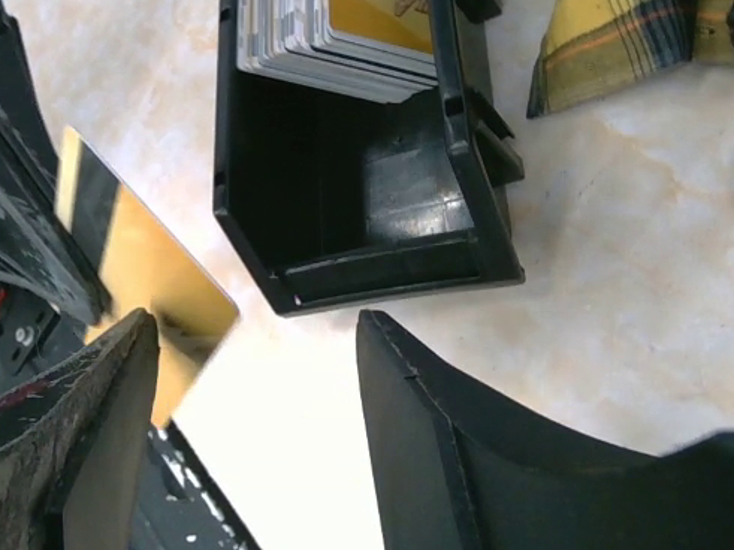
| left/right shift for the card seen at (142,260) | left: 3 cm |
